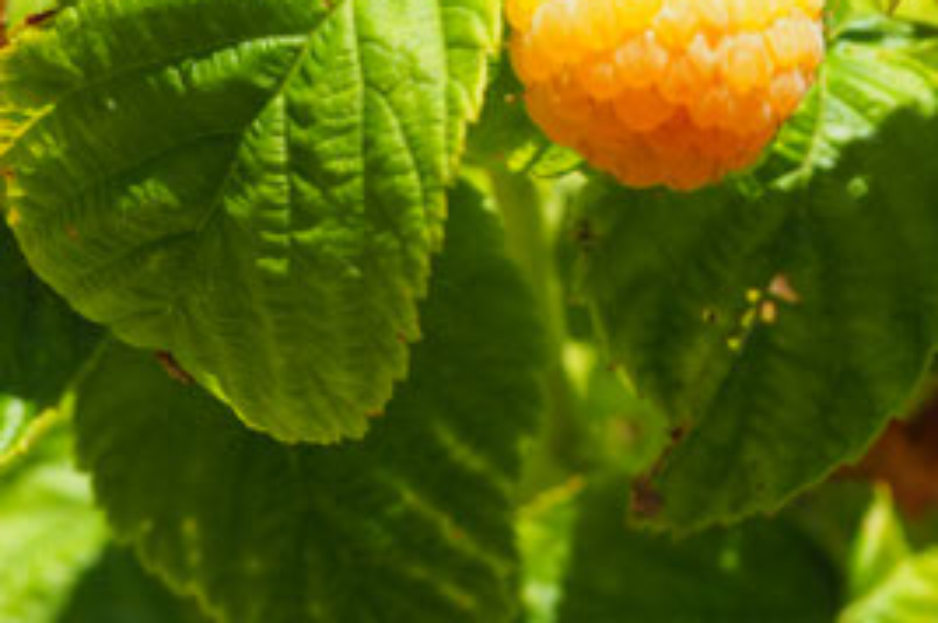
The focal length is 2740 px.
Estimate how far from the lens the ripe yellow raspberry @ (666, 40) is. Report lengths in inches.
Close to 6.7 in.

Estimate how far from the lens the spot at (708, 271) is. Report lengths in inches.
Close to 7.7 in.

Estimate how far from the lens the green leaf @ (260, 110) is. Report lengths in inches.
Close to 7.0 in.

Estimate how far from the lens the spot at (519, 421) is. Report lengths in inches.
Close to 8.4 in.

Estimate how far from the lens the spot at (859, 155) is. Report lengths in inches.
Close to 7.9 in.

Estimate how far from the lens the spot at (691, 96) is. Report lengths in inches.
Close to 6.7 in.

